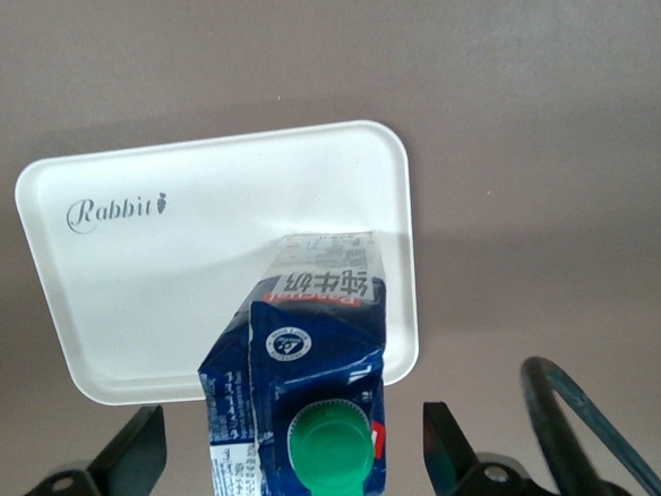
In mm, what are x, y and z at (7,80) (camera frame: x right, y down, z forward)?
(-240, -124, 319)

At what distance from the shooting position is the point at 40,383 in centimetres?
38.6

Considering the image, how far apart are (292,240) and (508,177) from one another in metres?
0.17

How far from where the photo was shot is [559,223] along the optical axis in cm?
34.5

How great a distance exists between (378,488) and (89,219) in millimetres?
292

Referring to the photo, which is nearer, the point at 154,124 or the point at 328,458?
the point at 328,458

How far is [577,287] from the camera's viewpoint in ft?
1.18

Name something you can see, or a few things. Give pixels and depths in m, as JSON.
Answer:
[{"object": "milk", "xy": [298, 429], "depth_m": 0.155}]

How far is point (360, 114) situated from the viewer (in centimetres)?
32.4

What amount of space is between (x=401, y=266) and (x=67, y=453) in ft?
1.18

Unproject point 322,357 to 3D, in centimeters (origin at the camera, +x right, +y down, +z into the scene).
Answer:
(-0.3, 4.1, 16.4)

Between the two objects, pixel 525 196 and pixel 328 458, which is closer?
pixel 328 458

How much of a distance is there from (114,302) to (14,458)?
20.6 centimetres

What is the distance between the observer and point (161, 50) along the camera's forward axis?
0.31 m

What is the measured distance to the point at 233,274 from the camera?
35.0 centimetres

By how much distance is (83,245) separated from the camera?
0.34 metres

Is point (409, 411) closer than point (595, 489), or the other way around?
point (595, 489)

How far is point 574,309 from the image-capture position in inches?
14.39
